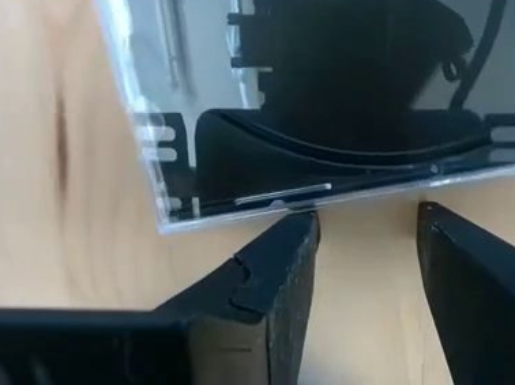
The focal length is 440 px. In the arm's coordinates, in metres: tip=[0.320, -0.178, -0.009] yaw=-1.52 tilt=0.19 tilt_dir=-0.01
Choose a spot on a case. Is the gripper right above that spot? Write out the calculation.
Case: pixel (379, 44)
Where the gripper would land: (352, 221)
Gap right in the picture ≈ 0.005 m
Gap up in the picture ≈ 0.043 m
Picture right, in the arm's axes = (cos(yaw), sin(yaw)) = (cos(-1.52), sin(-1.52)) = (0.051, -0.999)
Picture up, in the arm's axes = (-sin(yaw), cos(yaw)) = (0.999, 0.051)
Move = gap right × picture right + gap up × picture up = 0.005 × (0.051, -0.999) + 0.043 × (0.999, 0.051) = (0.043, -0.003) m
Goal = tip + move = (0.320, -0.178) + (0.043, -0.003) = (0.363, -0.181) m
Distance to move = √(0.043² + (-0.003)²) = 0.043 m
Lined up (within 0.02 m)? 0.043 ≥ 0.02, so no
